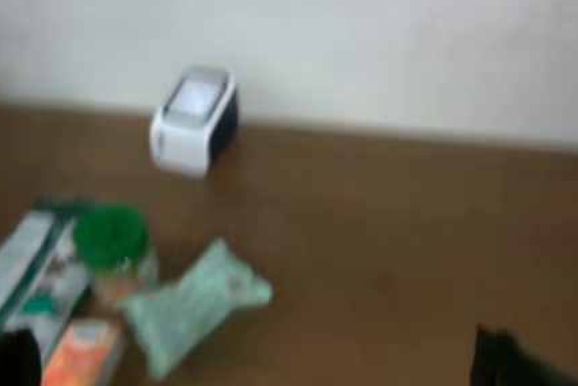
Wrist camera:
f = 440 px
Projected onto the approach axis, the distance from the fingertips to the pale green packet at <175, 313> comes to 22.9 cm.
Right now, the jar at <116, 252> is 30.6 cm from the gripper tips.
With respect to the gripper tips, the lateral displacement of the pale green packet at <175, 313> is 5.9 cm to the left.
